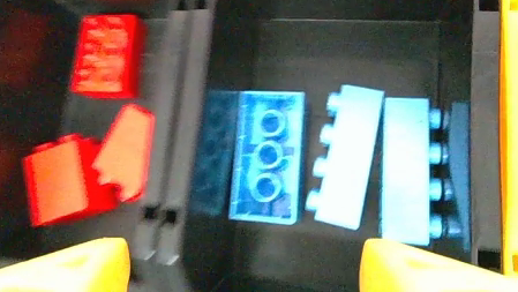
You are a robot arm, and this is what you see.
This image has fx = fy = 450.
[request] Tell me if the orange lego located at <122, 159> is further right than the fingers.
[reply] No
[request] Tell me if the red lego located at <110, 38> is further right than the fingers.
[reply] No
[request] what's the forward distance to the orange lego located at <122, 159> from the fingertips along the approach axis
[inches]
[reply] 5.0 in
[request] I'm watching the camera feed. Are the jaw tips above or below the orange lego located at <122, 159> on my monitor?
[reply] Below
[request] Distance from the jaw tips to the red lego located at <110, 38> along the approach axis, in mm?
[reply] 186 mm
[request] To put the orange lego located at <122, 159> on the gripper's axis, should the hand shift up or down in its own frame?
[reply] Down
